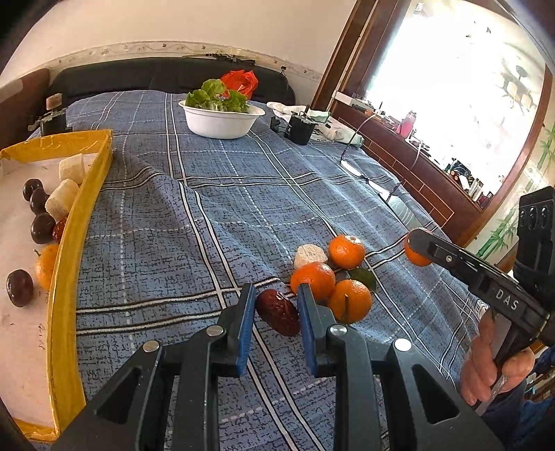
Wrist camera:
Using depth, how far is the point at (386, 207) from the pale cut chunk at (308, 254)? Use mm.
The direct distance between the point at (386, 207) and the pale cut chunk at (308, 254) works out to 235 mm.
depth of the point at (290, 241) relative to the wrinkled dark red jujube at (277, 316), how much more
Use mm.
From the viewpoint, the point at (290, 241) is farther than the wrinkled dark red jujube at (277, 316) by approximately 97 mm.
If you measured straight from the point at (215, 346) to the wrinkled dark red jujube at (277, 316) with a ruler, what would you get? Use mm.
The straight-line distance between the point at (215, 346) and the wrinkled dark red jujube at (277, 316) is 49 mm.
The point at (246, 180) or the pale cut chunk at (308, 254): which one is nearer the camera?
Looking at the point at (246, 180) and the pale cut chunk at (308, 254), the camera sits closer to the pale cut chunk at (308, 254).
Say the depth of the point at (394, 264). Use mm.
The distance from the camera to the point at (394, 264) comes out to 243 mm.
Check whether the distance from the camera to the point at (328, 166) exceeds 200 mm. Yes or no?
yes
